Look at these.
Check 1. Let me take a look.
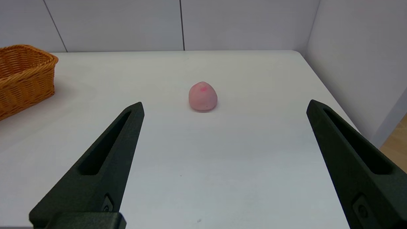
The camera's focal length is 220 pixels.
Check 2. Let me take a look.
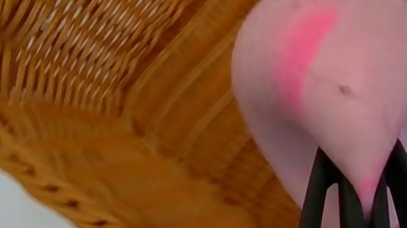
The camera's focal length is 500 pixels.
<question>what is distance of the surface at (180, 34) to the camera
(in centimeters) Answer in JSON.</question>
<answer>{"estimate_cm": 32.0}</answer>
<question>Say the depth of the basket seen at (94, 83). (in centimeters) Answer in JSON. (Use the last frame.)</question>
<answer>{"estimate_cm": 29.9}</answer>
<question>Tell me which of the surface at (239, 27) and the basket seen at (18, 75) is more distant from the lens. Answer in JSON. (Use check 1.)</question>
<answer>{"estimate": "surface at (239, 27)"}</answer>
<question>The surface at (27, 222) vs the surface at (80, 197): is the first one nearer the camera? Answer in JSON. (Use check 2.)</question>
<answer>{"estimate": false}</answer>
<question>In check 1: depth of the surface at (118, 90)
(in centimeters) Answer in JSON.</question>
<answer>{"estimate_cm": 50.9}</answer>
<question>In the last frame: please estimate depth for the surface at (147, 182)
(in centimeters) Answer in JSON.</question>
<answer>{"estimate_cm": 26.7}</answer>
